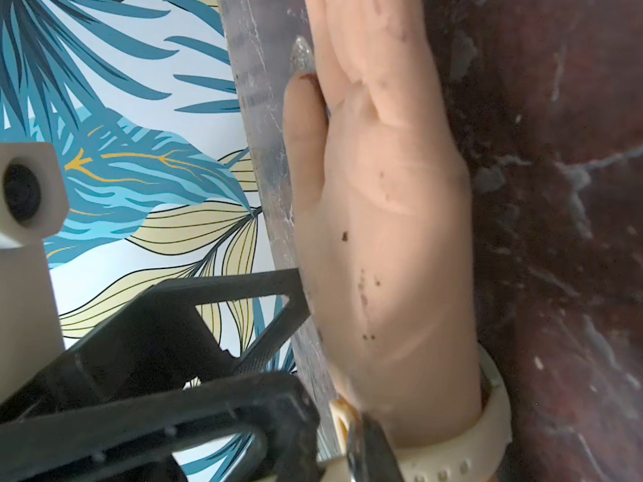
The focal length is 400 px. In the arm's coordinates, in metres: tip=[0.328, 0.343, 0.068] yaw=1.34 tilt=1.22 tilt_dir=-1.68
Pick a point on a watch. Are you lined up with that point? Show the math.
Watch: at (451, 470)
Where the gripper would land if lowered straight down: (420, 410)
Error right in the image ≈ 0.010 m
Error up in the image ≈ -0.011 m
Image right, in the arm's axes = (cos(yaw), sin(yaw)) = (cos(1.34), sin(1.34)) = (0.229, 0.973)
Image up, in the arm's axes = (-sin(yaw), cos(yaw)) = (-0.973, 0.229)
Move = error right × image right + error up × image up = 0.010 × (0.229, 0.973) + (-0.011) × (-0.973, 0.229) = (0.013, 0.007) m
Target = tip + move = (0.328, 0.343) + (0.013, 0.007) = (0.341, 0.350) m
Length of the move = √(0.013² + 0.007²) = 0.015 m
Lined up (within 0.02 m)? 0.015 < 0.02, so yes
